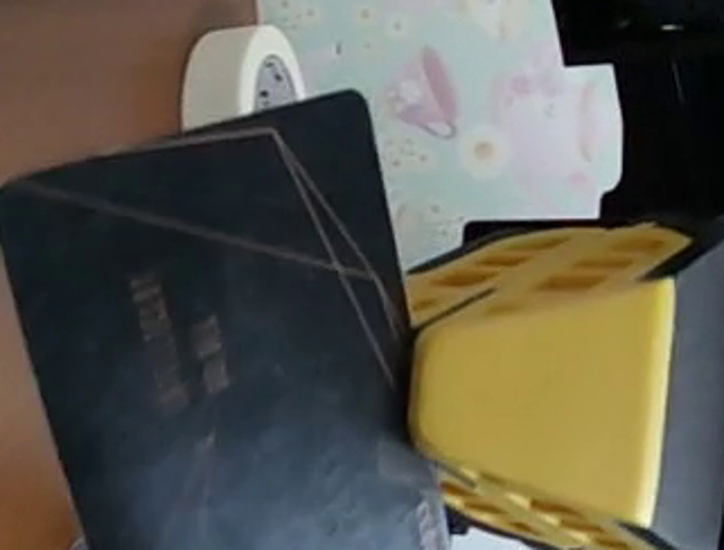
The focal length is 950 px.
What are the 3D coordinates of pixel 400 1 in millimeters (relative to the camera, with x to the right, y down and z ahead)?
(28, -195, 661)

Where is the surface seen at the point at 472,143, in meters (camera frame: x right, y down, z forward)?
(0.079, -0.093, 0.673)

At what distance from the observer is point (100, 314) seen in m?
0.085

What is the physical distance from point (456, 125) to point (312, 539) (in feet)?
1.931

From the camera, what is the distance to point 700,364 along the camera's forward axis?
5.28 inches

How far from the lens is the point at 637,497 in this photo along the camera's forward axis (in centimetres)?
12.0

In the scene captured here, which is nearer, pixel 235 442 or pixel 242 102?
pixel 235 442

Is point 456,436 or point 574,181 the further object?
point 574,181

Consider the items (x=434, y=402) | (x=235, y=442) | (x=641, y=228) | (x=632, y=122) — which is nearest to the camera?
(x=235, y=442)

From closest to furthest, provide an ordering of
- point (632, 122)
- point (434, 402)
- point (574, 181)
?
point (434, 402) → point (632, 122) → point (574, 181)

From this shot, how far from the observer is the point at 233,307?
96 mm

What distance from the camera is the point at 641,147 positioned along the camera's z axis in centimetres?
20.0

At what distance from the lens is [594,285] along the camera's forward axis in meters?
0.129

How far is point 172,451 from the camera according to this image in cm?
9.0

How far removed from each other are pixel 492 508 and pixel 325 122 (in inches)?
2.38

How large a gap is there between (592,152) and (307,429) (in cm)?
58.6

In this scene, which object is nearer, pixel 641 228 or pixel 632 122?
pixel 641 228

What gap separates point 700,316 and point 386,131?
56.3 centimetres

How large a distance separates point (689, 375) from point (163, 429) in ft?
0.253

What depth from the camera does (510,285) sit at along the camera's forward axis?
140 millimetres

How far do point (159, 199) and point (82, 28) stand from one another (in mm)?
348

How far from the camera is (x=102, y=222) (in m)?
0.085

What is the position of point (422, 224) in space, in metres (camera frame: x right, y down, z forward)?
(0.044, -0.037, 0.694)
